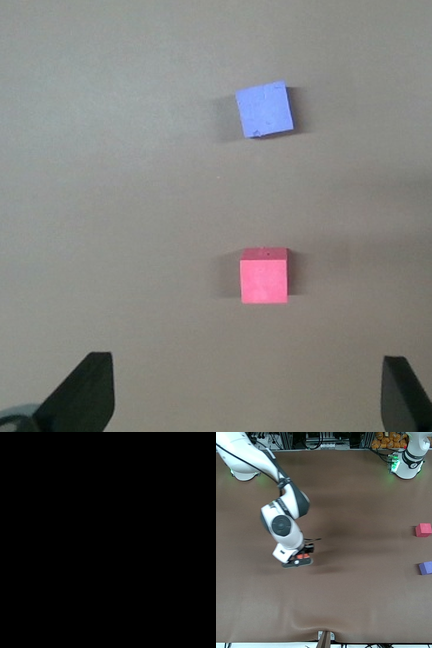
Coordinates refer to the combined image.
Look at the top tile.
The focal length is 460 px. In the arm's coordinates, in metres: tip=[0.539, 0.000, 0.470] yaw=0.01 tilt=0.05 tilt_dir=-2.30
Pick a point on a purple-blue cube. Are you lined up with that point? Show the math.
Purple-blue cube: pixel (266, 112)
Going straight down, the gripper lands at: (279, 213)
Offset right in the image ≈ -0.013 m
Offset up in the image ≈ 0.133 m
Image right, in the arm's axes = (cos(yaw), sin(yaw)) = (cos(0.01), sin(0.01)) = (1.000, 0.010)
Image up, in the arm's axes = (-sin(yaw), cos(yaw)) = (-0.010, 1.000)
Move = offset right · image right + offset up · image up = -0.013 · (1.000, 0.010) + 0.133 · (-0.010, 1.000) = (-0.014, 0.133) m
Goal = tip + move = (0.539, 0.000) + (-0.014, 0.133) = (0.525, 0.133) m
Length of the move = √((-0.014)² + 0.133²) = 0.134 m
Lined up (within 0.02 m)? 0.134 ≥ 0.02, so no
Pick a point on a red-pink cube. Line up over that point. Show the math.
Red-pink cube: pixel (264, 278)
Going straight down, the gripper lands at: (279, 213)
Offset right in the image ≈ -0.021 m
Offset up in the image ≈ -0.078 m
Image right, in the arm's axes = (cos(yaw), sin(yaw)) = (cos(0.01), sin(0.01)) = (1.000, 0.010)
Image up, in the arm's axes = (-sin(yaw), cos(yaw)) = (-0.010, 1.000)
Move = offset right · image right + offset up · image up = -0.021 · (1.000, 0.010) + (-0.078) · (-0.010, 1.000) = (-0.020, -0.078) m
Goal = tip + move = (0.539, 0.000) + (-0.020, -0.078) = (0.519, -0.078) m
Length of the move = √((-0.020)² + (-0.078)²) = 0.081 m
Lined up to begin with (within 0.02 m)? 0.081 ≥ 0.02, so no
